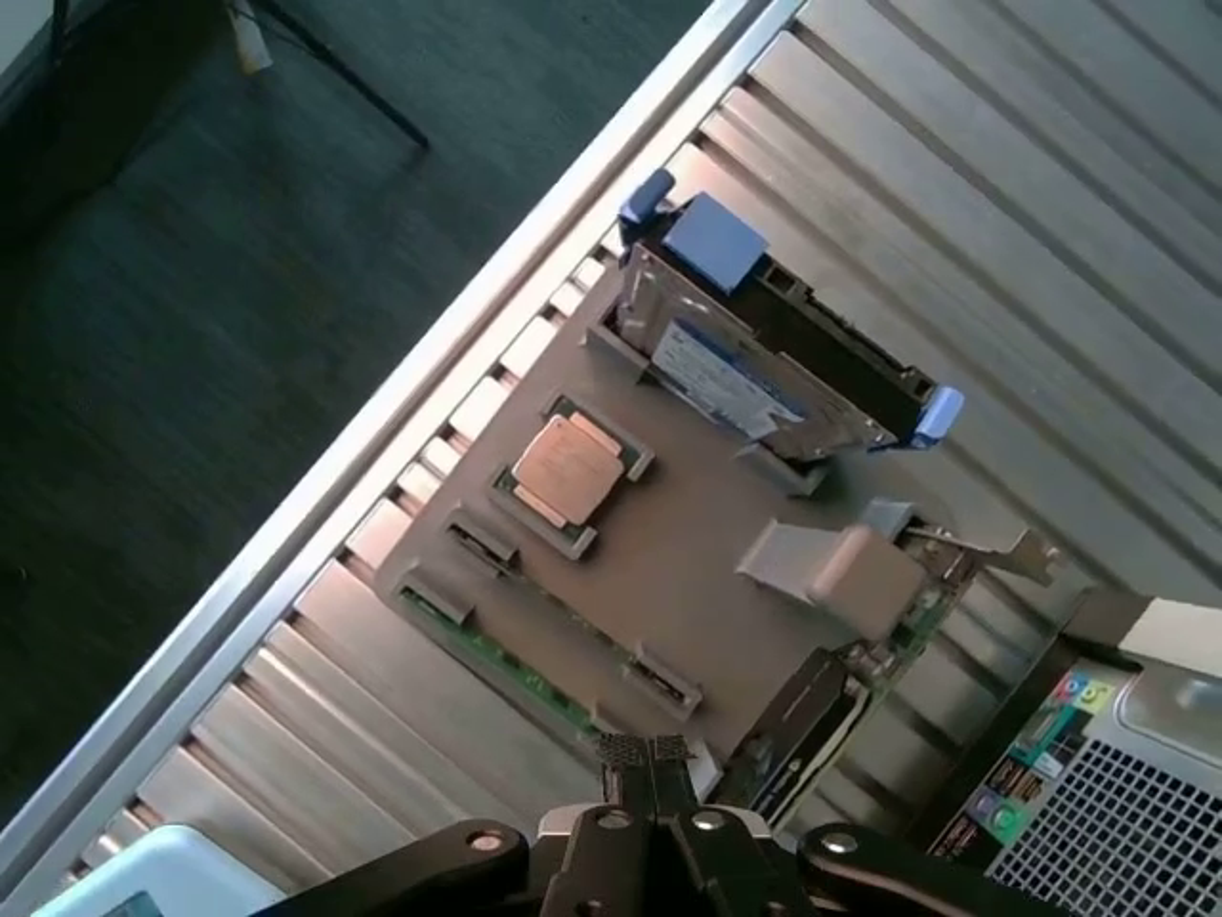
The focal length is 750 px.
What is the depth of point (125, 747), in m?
0.371
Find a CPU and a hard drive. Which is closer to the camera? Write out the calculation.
CPU: at (569, 469), depth ≈ 35.8 cm
Hard drive: at (736, 373), depth ≈ 27.2 cm
Compare the depths: 27.2 < 35.8
Closer: hard drive
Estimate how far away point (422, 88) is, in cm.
126.8
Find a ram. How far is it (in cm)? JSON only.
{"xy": [501, 665], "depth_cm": 34.4}
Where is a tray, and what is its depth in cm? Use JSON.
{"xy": [669, 591], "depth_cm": 37.1}
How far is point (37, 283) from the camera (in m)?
1.225
